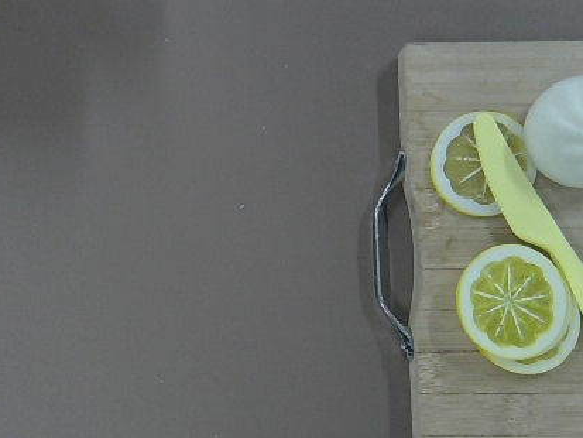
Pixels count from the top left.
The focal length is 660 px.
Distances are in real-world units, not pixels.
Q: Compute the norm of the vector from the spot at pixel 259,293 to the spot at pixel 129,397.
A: 9.3 cm
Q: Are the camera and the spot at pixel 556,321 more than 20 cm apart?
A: yes
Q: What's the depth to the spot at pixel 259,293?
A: 37.1 cm
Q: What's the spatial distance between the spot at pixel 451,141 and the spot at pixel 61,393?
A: 25.8 cm
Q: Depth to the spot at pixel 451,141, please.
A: 37.2 cm
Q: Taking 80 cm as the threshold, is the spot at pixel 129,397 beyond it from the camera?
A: no
